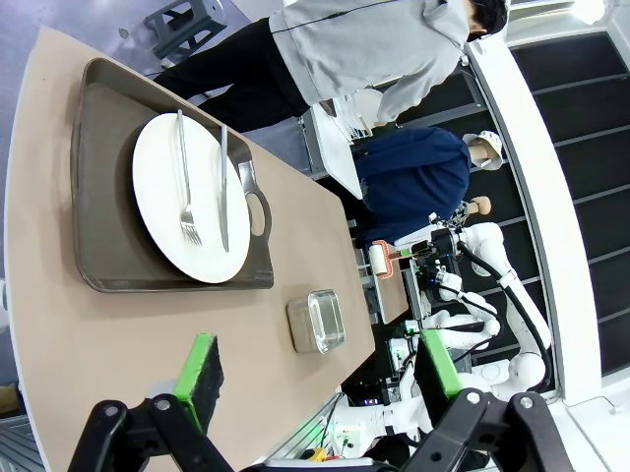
Question: Compare the plate located at [186, 198] with pixel [307, 248]: which one is closer to the camera? Answer in JSON.
Answer: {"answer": "plate located at [186, 198]"}

Question: Compare pixel [497, 204] with pixel [42, 219]: which one is closer to the camera? Answer in JSON.
Answer: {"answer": "pixel [42, 219]"}

Question: Compare pixel [504, 423] with pixel [287, 66]: which one is closer to the camera? Answer in JSON.
Answer: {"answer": "pixel [504, 423]"}

Question: For the log: distance between pixel [287, 66] and the plate located at [186, 198]? Report lengths in metres. Answer in JSON.
Answer: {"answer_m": 0.718}

